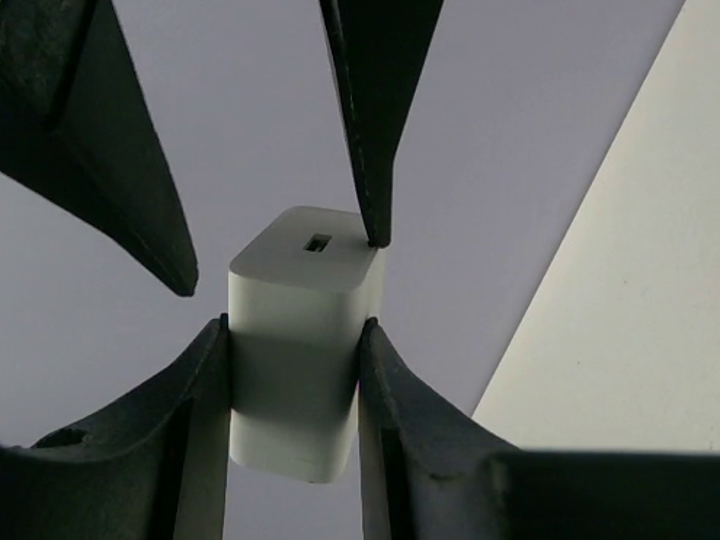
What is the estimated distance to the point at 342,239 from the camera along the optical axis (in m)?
0.148

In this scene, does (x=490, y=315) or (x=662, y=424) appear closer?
(x=662, y=424)

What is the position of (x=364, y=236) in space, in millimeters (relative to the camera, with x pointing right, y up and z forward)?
(1, 9, 151)

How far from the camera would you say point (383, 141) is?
11.8cm

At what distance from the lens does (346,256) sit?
139mm

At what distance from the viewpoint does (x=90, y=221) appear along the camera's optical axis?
0.398ft

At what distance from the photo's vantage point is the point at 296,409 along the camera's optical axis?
137mm

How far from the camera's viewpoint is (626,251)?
0.493 meters

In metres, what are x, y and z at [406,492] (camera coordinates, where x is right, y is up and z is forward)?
(0.006, -0.027, 0.070)

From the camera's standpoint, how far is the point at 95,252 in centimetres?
62.4

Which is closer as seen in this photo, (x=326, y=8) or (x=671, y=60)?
(x=326, y=8)

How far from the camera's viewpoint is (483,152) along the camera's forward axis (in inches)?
23.32

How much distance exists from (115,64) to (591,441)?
439 millimetres

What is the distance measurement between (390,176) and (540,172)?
0.514 meters

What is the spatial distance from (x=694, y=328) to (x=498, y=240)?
0.262 meters

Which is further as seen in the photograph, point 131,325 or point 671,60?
point 131,325

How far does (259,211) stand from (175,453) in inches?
21.33

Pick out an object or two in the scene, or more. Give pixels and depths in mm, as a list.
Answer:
- small white block (300, 352): 130 mm
